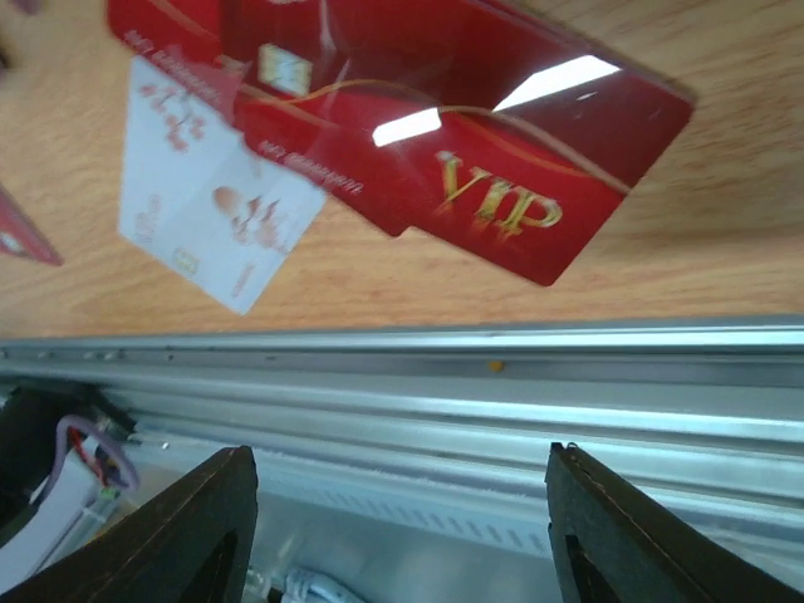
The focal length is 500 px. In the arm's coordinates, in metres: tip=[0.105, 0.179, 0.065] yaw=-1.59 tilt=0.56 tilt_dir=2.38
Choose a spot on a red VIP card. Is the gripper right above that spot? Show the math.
Red VIP card: at (20, 239)
Going straight down, the gripper lands at: (487, 276)
Gap right in the image ≈ -0.210 m
Gap up in the image ≈ -0.055 m (as if seen from straight overhead; perspective puts the point's pixel above the landing spot)
Image right, in the arm's axes = (cos(yaw), sin(yaw)) = (cos(-1.59), sin(-1.59)) = (-0.019, -1.000)
Image up, in the arm's axes = (-sin(yaw), cos(yaw)) = (1.000, -0.019)
Move = gap right * image right + gap up * image up = -0.210 * (-0.019, -1.000) + (-0.055) * (1.000, -0.019) = (-0.051, 0.211) m
Goal = tip + move = (0.105, 0.179) + (-0.051, 0.211) = (0.054, 0.390) m
Distance to move = sqrt((-0.051)^2 + 0.211^2) = 0.217 m
Lined up (within 0.02 m)? 0.217 >= 0.02, so no
